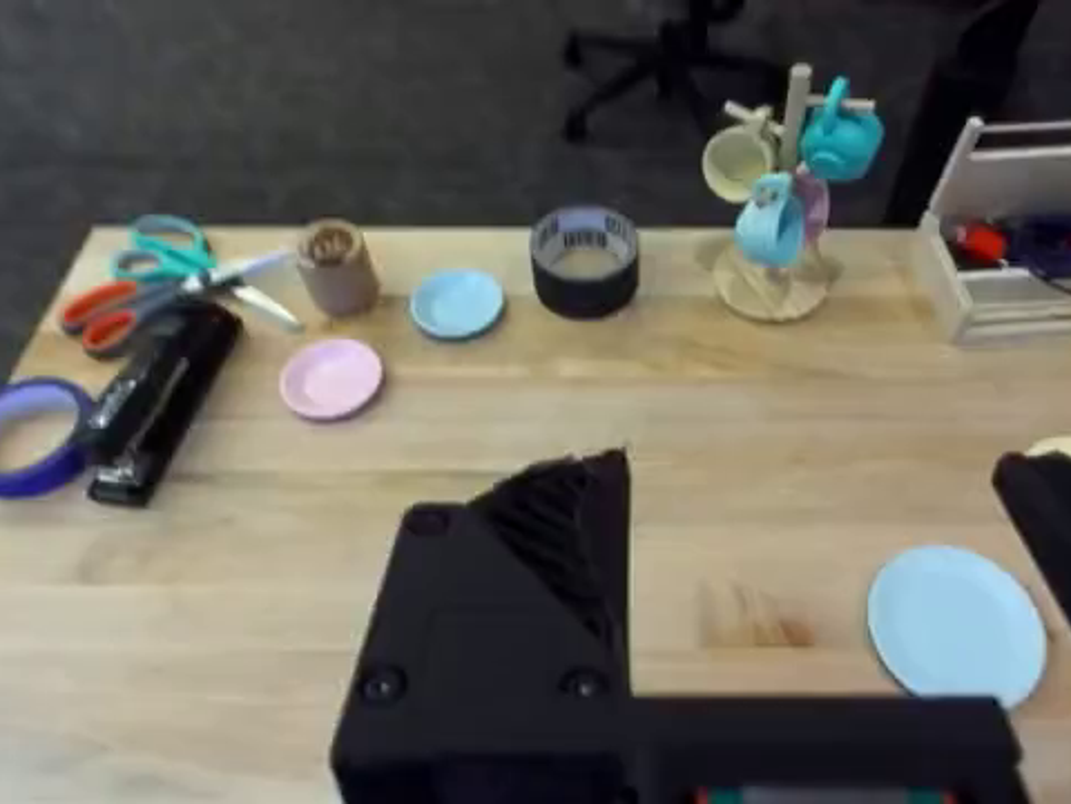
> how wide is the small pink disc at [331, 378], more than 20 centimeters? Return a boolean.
false
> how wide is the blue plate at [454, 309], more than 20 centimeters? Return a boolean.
false
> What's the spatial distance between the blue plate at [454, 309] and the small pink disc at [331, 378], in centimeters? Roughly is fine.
Around 12 centimeters.
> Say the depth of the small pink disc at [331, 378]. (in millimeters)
Estimated at 663 millimeters.
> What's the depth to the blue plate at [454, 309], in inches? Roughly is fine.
Its depth is about 28 inches.
